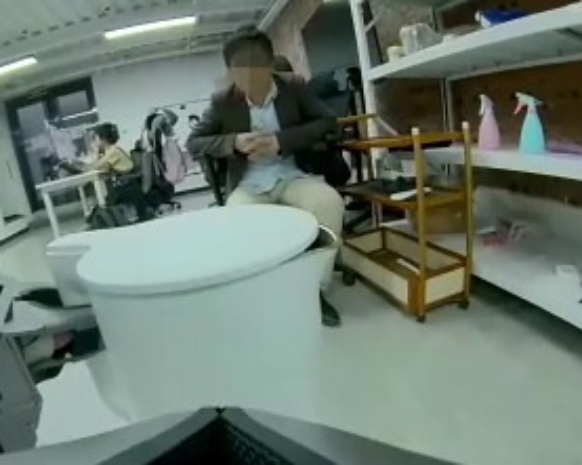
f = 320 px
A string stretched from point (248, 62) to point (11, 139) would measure 5.3 meters.
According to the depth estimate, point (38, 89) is 4.0 meters from the camera.
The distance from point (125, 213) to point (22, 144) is 3.4 meters.
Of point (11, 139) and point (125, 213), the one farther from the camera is point (11, 139).
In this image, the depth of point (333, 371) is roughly 1.0 meters.
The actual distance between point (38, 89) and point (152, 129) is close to 3.3 meters.
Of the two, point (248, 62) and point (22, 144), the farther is point (22, 144).
